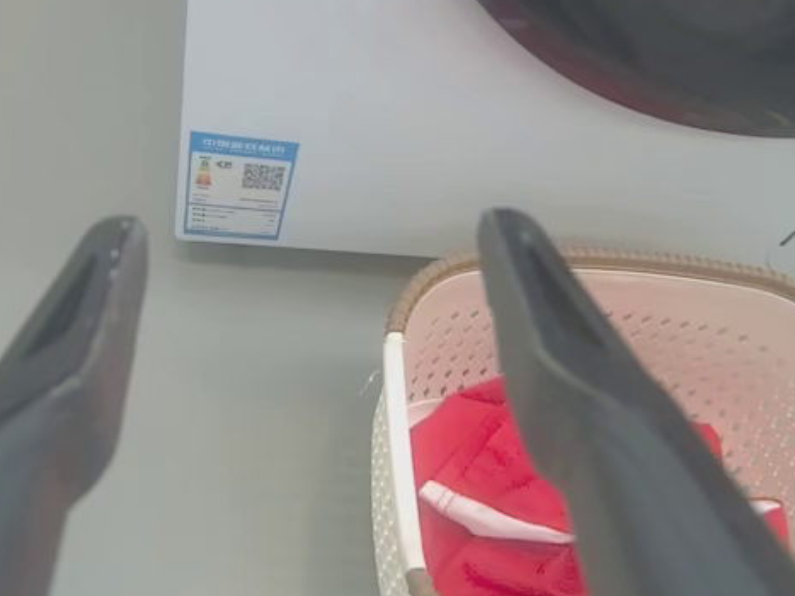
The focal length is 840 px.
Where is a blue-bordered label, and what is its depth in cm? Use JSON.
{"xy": [240, 167], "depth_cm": 53.5}
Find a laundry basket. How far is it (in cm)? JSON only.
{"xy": [748, 346], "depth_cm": 53.3}
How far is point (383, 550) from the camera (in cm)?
43.5
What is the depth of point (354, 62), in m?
0.464
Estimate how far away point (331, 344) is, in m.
0.589
